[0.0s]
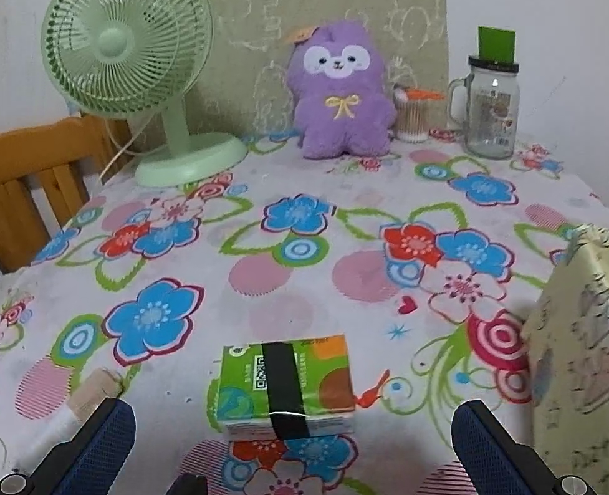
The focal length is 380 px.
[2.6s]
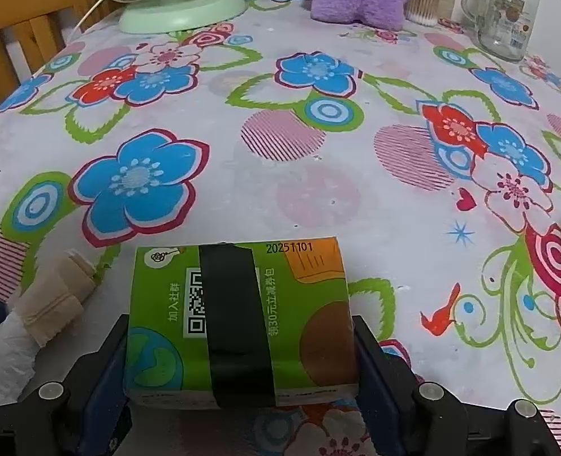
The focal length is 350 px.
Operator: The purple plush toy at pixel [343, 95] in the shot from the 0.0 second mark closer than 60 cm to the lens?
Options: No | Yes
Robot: Yes
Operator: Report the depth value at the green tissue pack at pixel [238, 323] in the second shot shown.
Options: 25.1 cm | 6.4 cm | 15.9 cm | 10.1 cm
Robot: 10.1 cm
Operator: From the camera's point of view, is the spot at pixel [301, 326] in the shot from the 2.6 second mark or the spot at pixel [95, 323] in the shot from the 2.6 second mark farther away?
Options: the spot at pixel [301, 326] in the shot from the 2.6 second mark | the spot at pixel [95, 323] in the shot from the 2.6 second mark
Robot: the spot at pixel [95, 323] in the shot from the 2.6 second mark
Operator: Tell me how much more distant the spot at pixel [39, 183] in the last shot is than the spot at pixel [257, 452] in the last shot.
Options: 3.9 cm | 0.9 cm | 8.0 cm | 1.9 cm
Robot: 8.0 cm
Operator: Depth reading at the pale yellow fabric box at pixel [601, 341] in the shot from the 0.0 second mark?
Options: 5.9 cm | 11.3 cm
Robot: 11.3 cm
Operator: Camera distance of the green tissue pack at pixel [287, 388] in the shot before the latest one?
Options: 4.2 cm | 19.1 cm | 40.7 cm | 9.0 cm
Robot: 19.1 cm
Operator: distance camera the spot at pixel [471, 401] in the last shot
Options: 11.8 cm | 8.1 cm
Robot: 11.8 cm
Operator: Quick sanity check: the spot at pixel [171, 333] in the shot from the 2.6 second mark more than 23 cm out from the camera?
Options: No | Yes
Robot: No
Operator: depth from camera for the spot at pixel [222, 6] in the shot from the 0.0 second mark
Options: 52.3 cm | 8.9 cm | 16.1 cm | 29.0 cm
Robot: 52.3 cm
